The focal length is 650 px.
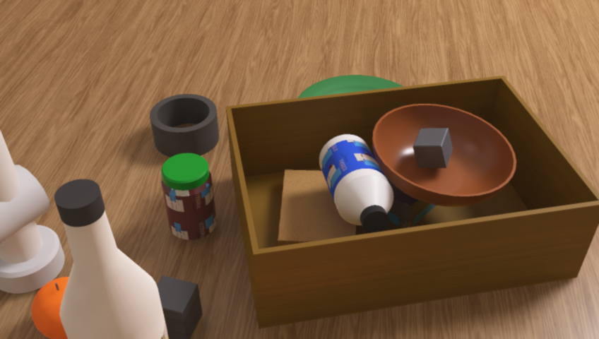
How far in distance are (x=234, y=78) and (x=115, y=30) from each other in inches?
11.60

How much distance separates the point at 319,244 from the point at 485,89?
384 mm

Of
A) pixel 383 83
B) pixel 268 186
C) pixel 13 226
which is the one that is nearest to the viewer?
pixel 13 226

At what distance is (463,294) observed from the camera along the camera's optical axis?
0.752 m

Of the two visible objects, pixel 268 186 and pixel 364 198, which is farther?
pixel 268 186

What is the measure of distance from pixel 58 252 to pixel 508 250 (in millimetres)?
516

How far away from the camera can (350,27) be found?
1.249m

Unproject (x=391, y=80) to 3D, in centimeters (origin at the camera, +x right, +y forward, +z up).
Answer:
(15.6, 110.5, 15.1)

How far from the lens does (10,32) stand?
1235 millimetres

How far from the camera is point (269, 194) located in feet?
2.893

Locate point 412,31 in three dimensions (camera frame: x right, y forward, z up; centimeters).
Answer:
(21.3, 123.5, 26.1)

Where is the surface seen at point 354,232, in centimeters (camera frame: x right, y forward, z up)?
(6.7, 79.4, -7.7)

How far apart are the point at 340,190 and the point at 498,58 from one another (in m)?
0.567

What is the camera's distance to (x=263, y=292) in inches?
26.80

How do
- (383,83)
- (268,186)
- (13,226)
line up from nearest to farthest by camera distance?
(13,226)
(268,186)
(383,83)

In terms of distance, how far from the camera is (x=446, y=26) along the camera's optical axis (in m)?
1.250

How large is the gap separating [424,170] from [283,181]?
0.609 ft

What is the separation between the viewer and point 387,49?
3.887 feet

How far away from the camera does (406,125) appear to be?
0.844 metres

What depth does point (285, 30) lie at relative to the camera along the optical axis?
1.241 m

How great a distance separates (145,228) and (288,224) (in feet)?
0.615

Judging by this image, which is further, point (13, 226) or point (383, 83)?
point (383, 83)

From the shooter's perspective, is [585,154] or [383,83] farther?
[383,83]
